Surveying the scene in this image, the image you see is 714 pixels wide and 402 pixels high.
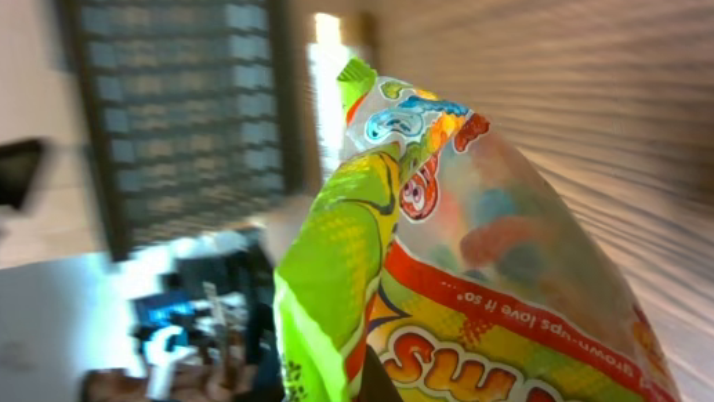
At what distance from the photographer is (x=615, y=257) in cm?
22.3

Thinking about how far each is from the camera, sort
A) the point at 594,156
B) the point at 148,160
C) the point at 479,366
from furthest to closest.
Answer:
1. the point at 148,160
2. the point at 594,156
3. the point at 479,366

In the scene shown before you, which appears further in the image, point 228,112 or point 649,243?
point 228,112

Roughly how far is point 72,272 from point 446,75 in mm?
2834

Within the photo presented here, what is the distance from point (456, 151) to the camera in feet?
0.475

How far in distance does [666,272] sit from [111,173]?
0.536m

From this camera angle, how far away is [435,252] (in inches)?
5.13

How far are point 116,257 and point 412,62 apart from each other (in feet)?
1.408

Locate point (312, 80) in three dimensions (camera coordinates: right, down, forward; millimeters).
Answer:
(-58, -155, 580)

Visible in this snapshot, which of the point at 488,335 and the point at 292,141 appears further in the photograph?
the point at 292,141

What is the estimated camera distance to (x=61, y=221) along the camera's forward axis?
0.766 metres

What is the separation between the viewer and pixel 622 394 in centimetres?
11.3

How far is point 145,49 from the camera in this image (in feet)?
1.649

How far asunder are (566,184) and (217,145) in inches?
17.50

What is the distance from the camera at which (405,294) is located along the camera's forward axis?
0.123 m

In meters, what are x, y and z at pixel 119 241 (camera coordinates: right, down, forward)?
(-0.294, 0.050, 0.543)

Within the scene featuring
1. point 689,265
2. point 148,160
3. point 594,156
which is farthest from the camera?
point 148,160

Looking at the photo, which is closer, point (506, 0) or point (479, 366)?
point (479, 366)

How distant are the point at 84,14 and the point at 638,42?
19.99 inches

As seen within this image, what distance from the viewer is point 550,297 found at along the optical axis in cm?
12.2

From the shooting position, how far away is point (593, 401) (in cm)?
11.1

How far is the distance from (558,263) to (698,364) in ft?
0.401

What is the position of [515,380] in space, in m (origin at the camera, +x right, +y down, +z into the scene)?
(0.039, 0.045, 0.112)
